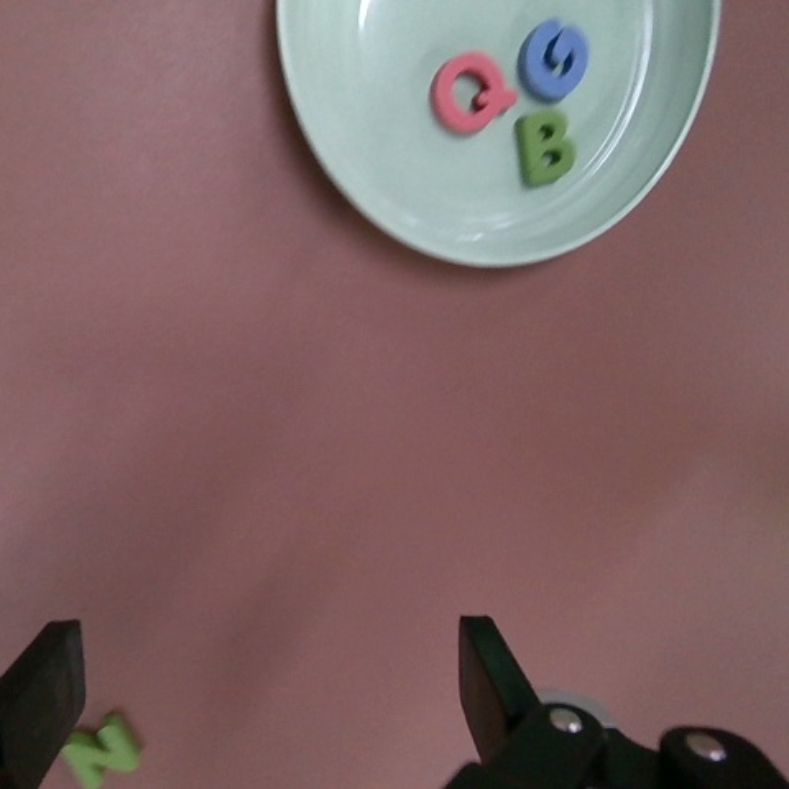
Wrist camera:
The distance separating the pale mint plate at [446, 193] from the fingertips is 0.21 meters.
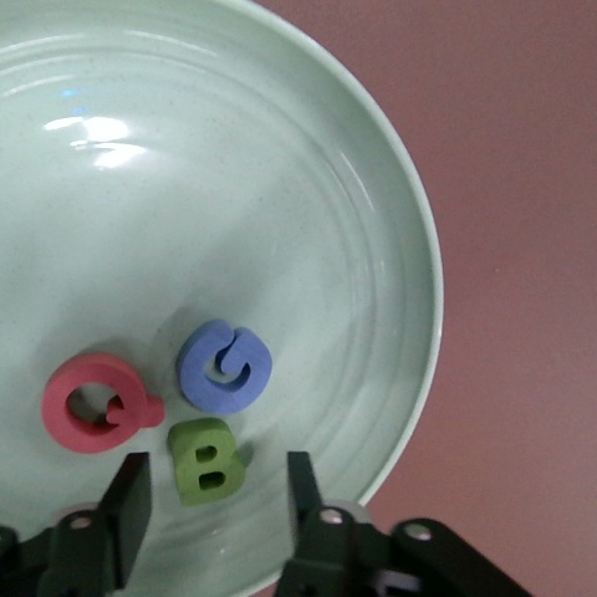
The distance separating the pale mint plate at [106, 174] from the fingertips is 0.10 meters.
